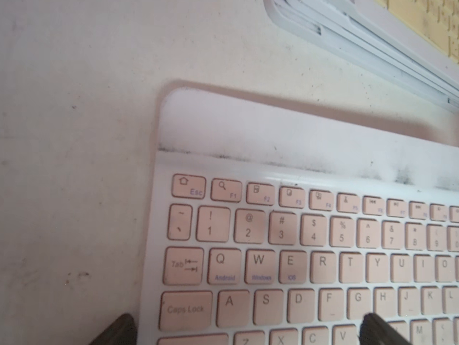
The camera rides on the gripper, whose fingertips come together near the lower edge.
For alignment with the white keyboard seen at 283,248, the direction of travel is right.
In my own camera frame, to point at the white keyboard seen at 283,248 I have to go up.
